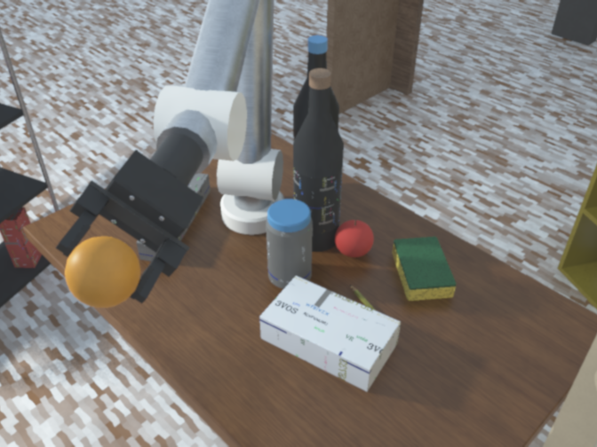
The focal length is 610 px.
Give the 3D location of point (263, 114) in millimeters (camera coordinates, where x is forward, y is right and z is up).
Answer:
(949, -54, 169)

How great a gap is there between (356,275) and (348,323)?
0.15 metres

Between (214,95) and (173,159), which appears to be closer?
(173,159)

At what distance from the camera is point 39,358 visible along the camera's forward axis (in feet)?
5.80

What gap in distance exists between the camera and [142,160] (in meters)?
0.61

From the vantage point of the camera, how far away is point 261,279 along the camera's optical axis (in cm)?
95.9

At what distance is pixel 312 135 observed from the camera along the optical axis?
2.889 feet

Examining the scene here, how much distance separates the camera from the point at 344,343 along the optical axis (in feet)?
2.63

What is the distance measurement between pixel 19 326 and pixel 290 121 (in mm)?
1461

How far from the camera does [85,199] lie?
0.56 m

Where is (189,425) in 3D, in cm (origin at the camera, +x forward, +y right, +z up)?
(160.3, -28.5, -53.0)

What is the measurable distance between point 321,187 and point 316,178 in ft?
0.06

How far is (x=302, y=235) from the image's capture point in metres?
0.87

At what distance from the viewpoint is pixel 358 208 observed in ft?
3.59

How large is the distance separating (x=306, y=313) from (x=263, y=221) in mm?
232

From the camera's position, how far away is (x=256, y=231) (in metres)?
1.03

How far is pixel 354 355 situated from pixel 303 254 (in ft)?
0.59

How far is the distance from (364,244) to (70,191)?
174.0 centimetres

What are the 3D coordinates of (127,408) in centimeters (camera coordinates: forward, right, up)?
(164.2, -45.9, -49.7)
